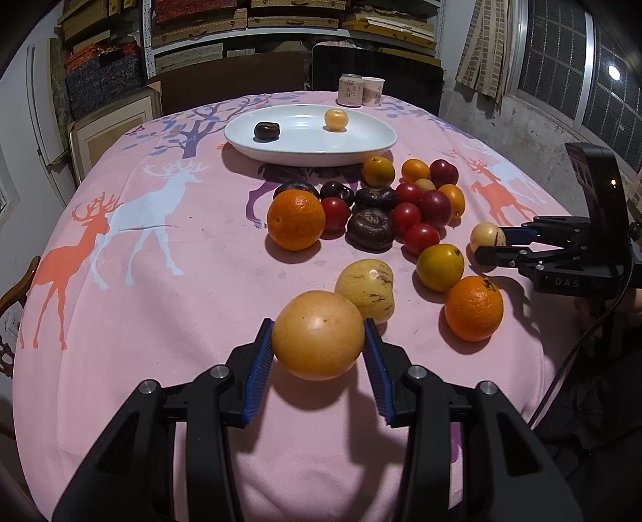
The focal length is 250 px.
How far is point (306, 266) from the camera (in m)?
0.189
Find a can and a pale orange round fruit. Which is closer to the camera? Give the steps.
Can: pixel (350, 90), depth ≈ 51.4 cm
Pale orange round fruit: pixel (318, 335), depth ≈ 9.8 cm
Depths: 9.8 < 51.4
Answer: pale orange round fruit
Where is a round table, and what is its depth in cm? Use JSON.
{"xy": [141, 301], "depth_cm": 15.2}
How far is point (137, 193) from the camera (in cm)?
24.4
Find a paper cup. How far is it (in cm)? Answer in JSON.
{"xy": [372, 90], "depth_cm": 53.5}
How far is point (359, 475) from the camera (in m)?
0.091
